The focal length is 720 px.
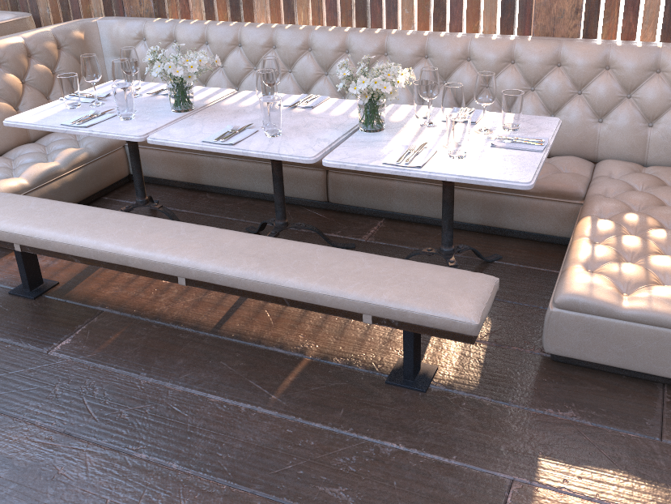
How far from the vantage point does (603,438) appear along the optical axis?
2.27m

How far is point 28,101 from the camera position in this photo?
4.22 m

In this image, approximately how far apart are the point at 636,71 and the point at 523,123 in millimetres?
883

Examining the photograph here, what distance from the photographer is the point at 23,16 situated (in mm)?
4877

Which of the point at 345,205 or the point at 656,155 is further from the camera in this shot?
the point at 345,205

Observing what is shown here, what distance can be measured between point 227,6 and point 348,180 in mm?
1591

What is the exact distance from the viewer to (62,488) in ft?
7.29

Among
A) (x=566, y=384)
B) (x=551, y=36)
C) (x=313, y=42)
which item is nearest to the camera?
(x=566, y=384)

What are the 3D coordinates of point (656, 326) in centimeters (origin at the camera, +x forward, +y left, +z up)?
(237, -107, -25)

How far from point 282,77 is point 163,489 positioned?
106 inches

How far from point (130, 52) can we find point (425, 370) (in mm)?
2117

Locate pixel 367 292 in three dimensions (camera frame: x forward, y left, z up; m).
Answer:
(2.36, -0.10, -0.13)

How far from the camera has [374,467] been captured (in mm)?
2219

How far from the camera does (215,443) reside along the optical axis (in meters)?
2.35

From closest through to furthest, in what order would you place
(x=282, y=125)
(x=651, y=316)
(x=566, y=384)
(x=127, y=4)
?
(x=651, y=316), (x=566, y=384), (x=282, y=125), (x=127, y=4)

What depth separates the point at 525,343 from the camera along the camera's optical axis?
2.74m

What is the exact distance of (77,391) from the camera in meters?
2.62

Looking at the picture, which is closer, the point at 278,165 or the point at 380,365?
the point at 380,365

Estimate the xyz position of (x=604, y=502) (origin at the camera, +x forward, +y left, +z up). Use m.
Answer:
(2.05, -0.76, -0.71)

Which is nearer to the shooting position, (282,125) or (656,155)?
(282,125)

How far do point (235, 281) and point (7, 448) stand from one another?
2.90 feet

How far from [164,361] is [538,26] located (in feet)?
8.42

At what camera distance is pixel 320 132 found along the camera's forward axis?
2.98 metres
